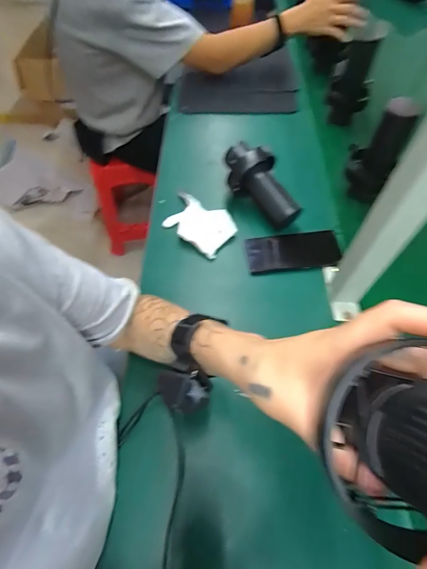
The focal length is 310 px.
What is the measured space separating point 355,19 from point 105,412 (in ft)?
3.097

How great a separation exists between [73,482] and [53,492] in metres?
0.028

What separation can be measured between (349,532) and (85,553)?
0.292 metres

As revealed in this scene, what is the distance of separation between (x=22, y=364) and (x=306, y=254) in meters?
0.434

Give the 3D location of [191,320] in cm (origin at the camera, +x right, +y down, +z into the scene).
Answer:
(-2.2, 3.7, 31.0)

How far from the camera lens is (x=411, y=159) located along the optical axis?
0.287 meters

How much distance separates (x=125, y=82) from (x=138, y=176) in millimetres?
333

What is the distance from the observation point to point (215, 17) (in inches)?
39.62

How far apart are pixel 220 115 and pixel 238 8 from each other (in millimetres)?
502

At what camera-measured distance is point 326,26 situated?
0.730 metres

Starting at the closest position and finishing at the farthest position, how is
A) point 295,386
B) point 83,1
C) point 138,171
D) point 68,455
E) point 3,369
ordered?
point 295,386, point 3,369, point 68,455, point 83,1, point 138,171

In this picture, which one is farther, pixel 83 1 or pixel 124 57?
pixel 124 57

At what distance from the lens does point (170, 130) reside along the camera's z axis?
0.765 meters

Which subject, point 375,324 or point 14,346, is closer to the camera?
point 375,324

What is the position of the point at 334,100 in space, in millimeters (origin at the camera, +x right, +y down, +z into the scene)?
(277, -422, 709)

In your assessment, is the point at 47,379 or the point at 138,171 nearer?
the point at 47,379

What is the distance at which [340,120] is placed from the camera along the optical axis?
0.724m

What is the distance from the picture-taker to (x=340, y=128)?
72.4cm

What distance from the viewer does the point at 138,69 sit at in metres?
0.793

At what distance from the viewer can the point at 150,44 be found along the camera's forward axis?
2.396ft

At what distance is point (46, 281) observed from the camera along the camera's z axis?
0.896 ft

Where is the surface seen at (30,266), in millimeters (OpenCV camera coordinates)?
(-153, -15, 259)

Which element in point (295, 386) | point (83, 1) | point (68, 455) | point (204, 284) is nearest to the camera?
point (295, 386)
